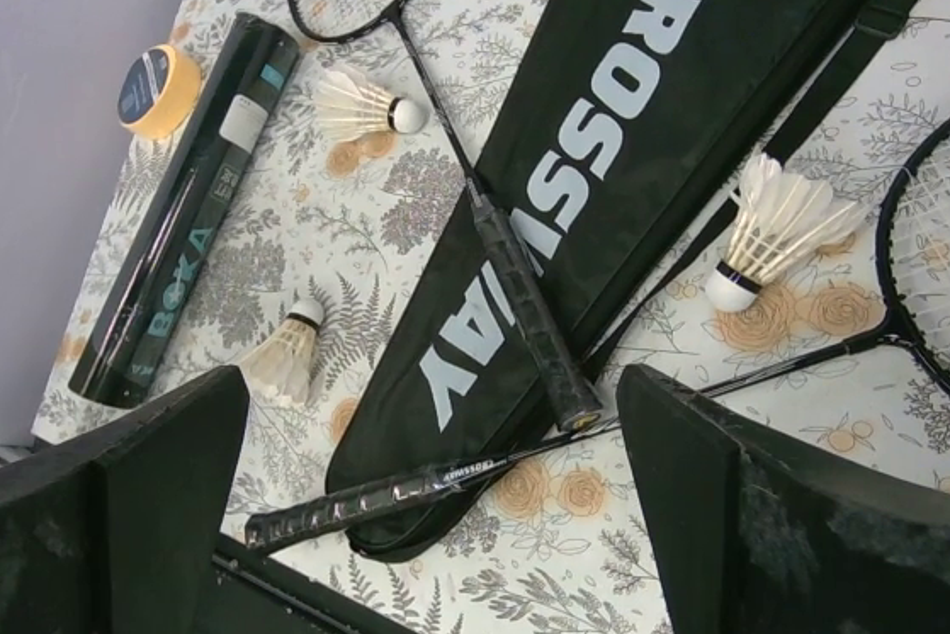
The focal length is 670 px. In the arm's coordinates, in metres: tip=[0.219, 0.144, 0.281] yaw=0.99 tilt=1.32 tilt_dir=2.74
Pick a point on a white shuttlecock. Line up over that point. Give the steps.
White shuttlecock: pixel (789, 213)
Going straight down, the gripper lands at: (712, 490)
Gap right in the picture ≈ 0.067 m
Gap up in the picture ≈ 0.123 m
Picture right, in the arm's axes = (cos(yaw), sin(yaw)) = (cos(0.99), sin(0.99)) = (0.549, 0.836)
Picture up, in the arm's axes = (-sin(yaw), cos(yaw)) = (-0.836, 0.549)
Move = gap right × picture right + gap up × picture up = 0.067 × (0.549, 0.836) + 0.123 × (-0.836, 0.549) = (-0.066, 0.124) m
Target = tip + move = (0.219, 0.144) + (-0.066, 0.124) = (0.153, 0.268) m
Length of the move = √((-0.066)² + 0.124²) = 0.140 m
Lined up before the move (within 0.02 m)? 0.140 ≥ 0.02, so no
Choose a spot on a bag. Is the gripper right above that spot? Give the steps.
Bag: pixel (663, 60)
Going straight down, the gripper lands at: (712, 490)
Gap right in the picture ≈ 0.015 m, ignoring height (the point only appears left of the landing spot because of the viewpoint)
Gap up in the picture ≈ 0.268 m
Picture right, in the arm's axes = (cos(yaw), sin(yaw)) = (cos(0.99), sin(0.99)) = (0.549, 0.836)
Picture up, in the arm's axes = (-sin(yaw), cos(yaw)) = (-0.836, 0.549)
Move = gap right × picture right + gap up × picture up = 0.015 × (0.549, 0.836) + 0.268 × (-0.836, 0.549) = (-0.216, 0.160) m
Target = tip + move = (0.219, 0.144) + (-0.216, 0.160) = (0.003, 0.304) m
Length of the move = √((-0.216)² + 0.160²) = 0.269 m
Lined up (within 0.02 m)? 0.269 ≥ 0.02, so no
